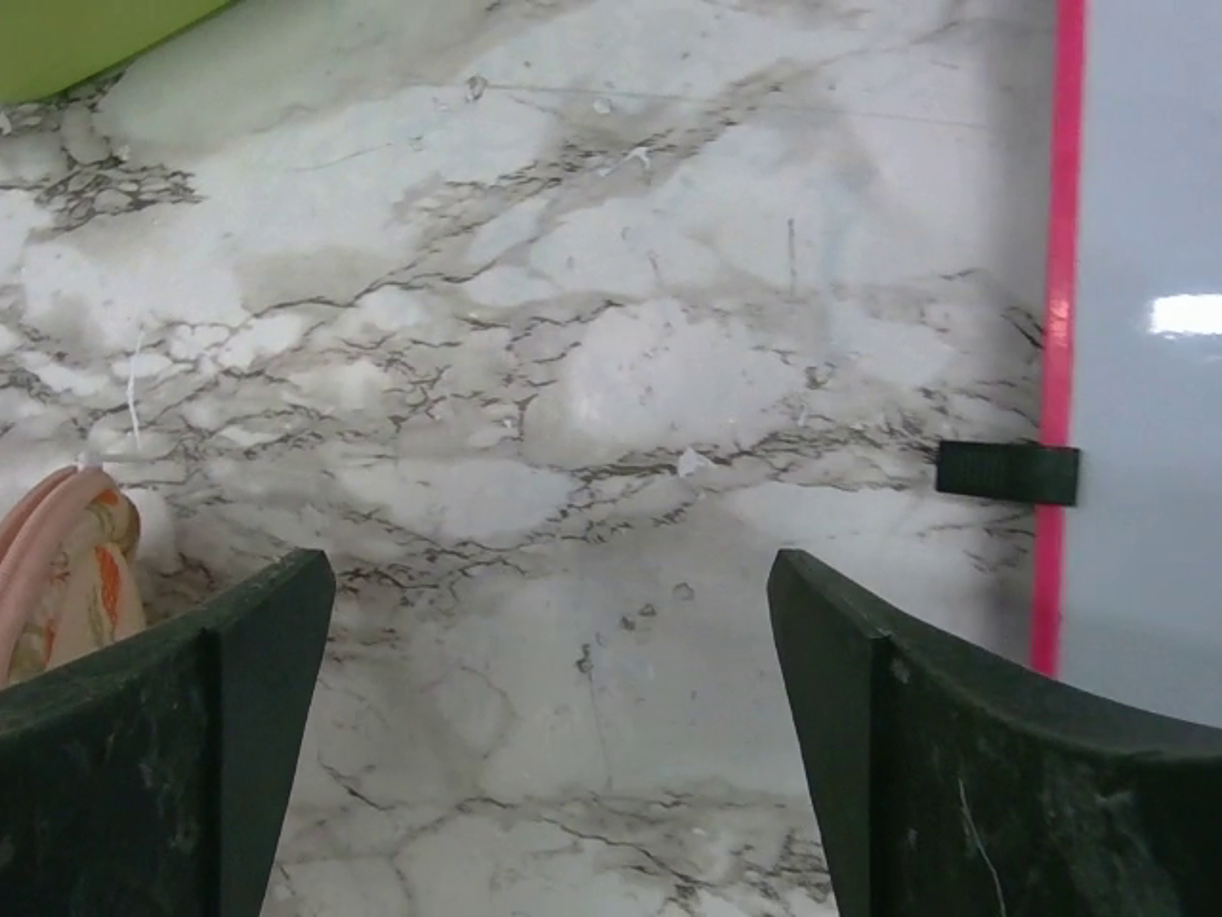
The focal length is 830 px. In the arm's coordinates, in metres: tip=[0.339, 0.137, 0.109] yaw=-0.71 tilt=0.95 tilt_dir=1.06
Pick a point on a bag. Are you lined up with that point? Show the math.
Bag: pixel (44, 602)
Spot straight below the gripper: (643, 542)
Offset right in the picture ≈ -0.108 m
Offset up in the picture ≈ -0.010 m
Picture right, in the arm's axes = (cos(yaw), sin(yaw)) = (cos(-0.71), sin(-0.71)) = (0.758, -0.652)
Picture up, in the arm's axes = (-sin(yaw), cos(yaw)) = (0.652, 0.758)
Move = offset right × picture right + offset up × picture up = -0.108 × (0.758, -0.652) + (-0.010) × (0.652, 0.758) = (-0.088, 0.063) m
Target = tip + move = (0.339, 0.137) + (-0.088, 0.063) = (0.251, 0.200) m
Distance to move = √((-0.088)² + 0.063²) = 0.108 m
Lined up (within 0.02 m)? 0.108 ≥ 0.02, so no
